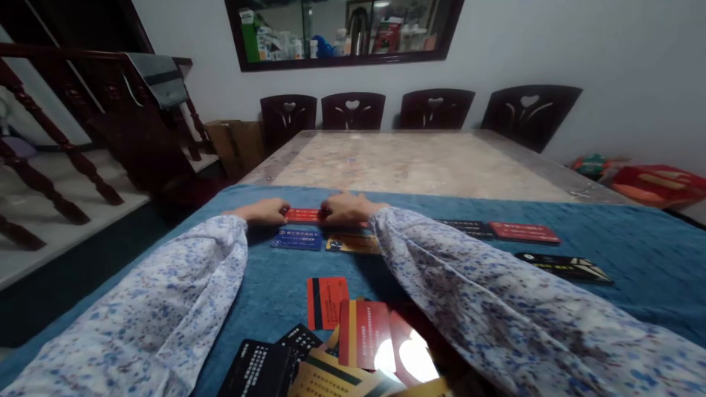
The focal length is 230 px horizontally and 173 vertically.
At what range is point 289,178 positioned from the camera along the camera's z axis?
0.657 m

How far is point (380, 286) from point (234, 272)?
0.639 ft

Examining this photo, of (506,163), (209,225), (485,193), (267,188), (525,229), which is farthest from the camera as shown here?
(506,163)

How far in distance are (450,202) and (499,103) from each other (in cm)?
149.2

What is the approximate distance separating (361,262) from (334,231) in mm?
90

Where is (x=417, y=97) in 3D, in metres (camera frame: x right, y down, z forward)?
(0.393, -0.860, 1.699)

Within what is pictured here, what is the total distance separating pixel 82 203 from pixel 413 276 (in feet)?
6.346

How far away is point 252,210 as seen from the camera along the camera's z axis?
33.8cm

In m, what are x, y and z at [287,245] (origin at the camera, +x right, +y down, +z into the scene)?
(-0.110, 0.105, 0.374)

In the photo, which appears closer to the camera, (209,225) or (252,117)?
(209,225)

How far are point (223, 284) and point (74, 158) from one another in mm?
1280

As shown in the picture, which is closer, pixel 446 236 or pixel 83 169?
pixel 446 236

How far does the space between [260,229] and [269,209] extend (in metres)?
0.070

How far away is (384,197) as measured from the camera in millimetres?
571

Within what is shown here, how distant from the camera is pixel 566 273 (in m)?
0.389

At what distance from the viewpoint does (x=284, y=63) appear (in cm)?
160.2

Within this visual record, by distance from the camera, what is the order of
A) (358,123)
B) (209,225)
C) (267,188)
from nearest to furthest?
(209,225)
(267,188)
(358,123)

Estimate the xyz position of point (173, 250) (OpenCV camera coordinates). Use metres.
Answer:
(-0.181, 0.070, 0.202)

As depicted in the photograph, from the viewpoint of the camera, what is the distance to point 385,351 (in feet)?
0.772

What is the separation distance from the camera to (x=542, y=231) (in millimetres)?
478

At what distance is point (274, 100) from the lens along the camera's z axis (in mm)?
1637

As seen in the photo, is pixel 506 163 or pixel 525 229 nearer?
pixel 525 229

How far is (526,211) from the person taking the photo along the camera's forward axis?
563mm
